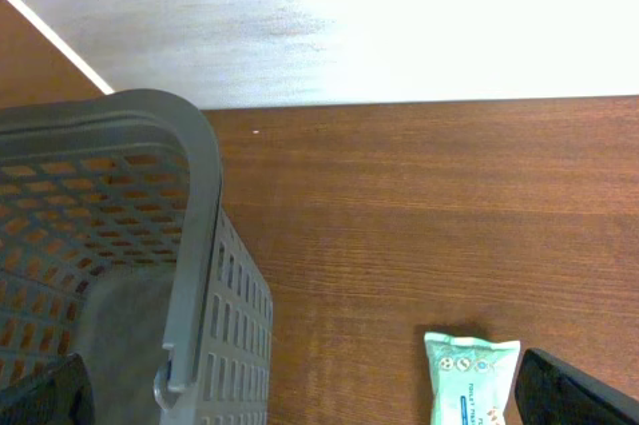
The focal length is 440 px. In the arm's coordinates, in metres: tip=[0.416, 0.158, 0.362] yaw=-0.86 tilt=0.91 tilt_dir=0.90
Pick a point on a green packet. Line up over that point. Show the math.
Green packet: at (472, 362)
Spot straight below the gripper: (393, 412)
Gap right in the picture ~ 0.076 m
Gap up in the picture ~ 0.041 m
Picture right, in the arm's axes = (cos(yaw), sin(yaw)) = (cos(-0.86), sin(-0.86)) = (0.652, -0.758)
Picture up, in the arm's axes = (-sin(yaw), cos(yaw)) = (0.758, 0.652)
Move = gap right * picture right + gap up * picture up = 0.076 * (0.652, -0.758) + 0.041 * (0.758, 0.652) = (0.081, -0.031) m
Target = tip + move = (0.416, 0.158) + (0.081, -0.031) = (0.497, 0.127) m
Distance to move = sqrt(0.081**2 + (-0.031)**2) = 0.087 m
Lined up before moving (within 0.02 m)? 0.087 >= 0.02, so no
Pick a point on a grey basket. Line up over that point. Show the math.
Grey basket: at (54, 222)
Spot straight below the gripper: (393, 412)
Gap right in the picture ~ -0.304 m
Gap up in the picture ~ 0.162 m
Picture right, in the arm's axes = (cos(yaw), sin(yaw)) = (cos(-0.86), sin(-0.86)) = (0.652, -0.758)
Picture up, in the arm's axes = (-sin(yaw), cos(yaw)) = (0.758, 0.652)
Move = gap right * picture right + gap up * picture up = -0.304 * (0.652, -0.758) + 0.162 * (0.758, 0.652) = (-0.075, 0.336) m
Target = tip + move = (0.416, 0.158) + (-0.075, 0.336) = (0.341, 0.494) m
Distance to move = sqrt((-0.075)**2 + 0.336**2) = 0.344 m
Lined up before moving (within 0.02 m)? 0.344 >= 0.02, so no
